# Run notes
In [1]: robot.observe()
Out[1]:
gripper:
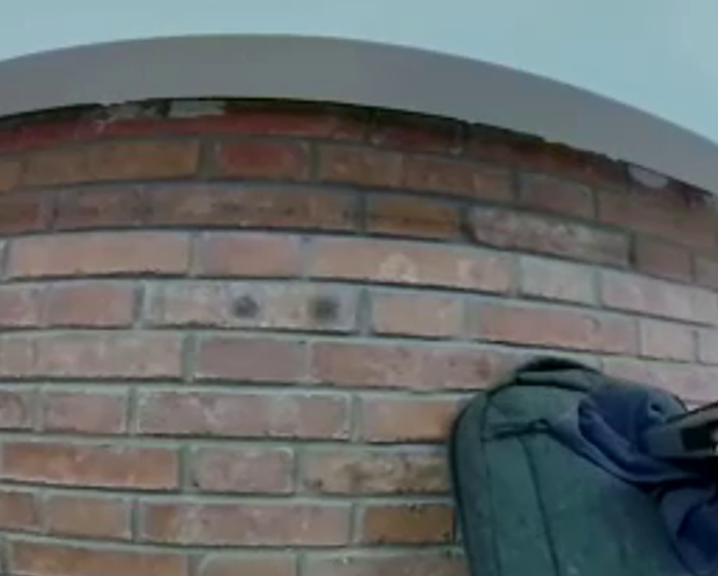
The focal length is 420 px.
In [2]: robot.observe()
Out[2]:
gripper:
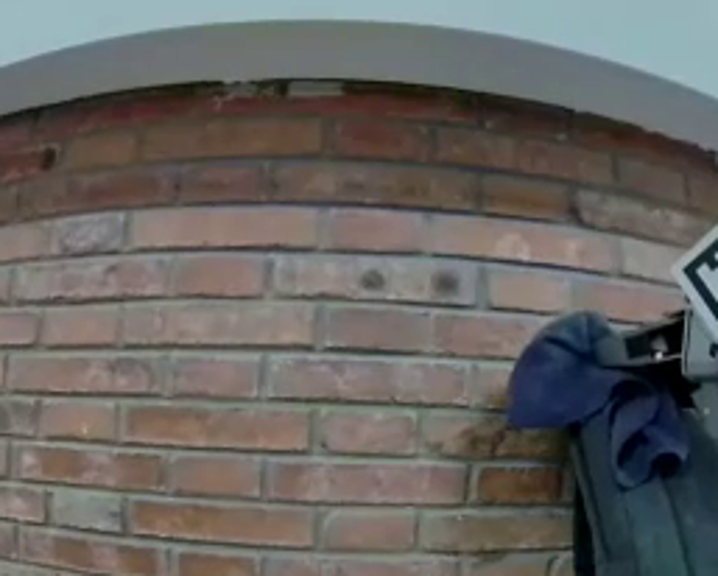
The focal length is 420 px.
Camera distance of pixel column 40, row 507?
It's roughly 42.7 centimeters from the lens.

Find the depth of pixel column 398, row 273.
It's roughly 48.7 centimeters from the lens.

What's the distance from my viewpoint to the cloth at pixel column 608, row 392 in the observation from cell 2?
Depth: 33.4 centimeters.

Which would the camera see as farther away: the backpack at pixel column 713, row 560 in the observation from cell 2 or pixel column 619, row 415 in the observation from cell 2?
That would be pixel column 619, row 415 in the observation from cell 2.

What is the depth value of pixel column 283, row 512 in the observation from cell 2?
About 42.7 centimeters from the camera.

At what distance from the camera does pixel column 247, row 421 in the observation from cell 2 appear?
Its depth is about 45.1 centimeters.

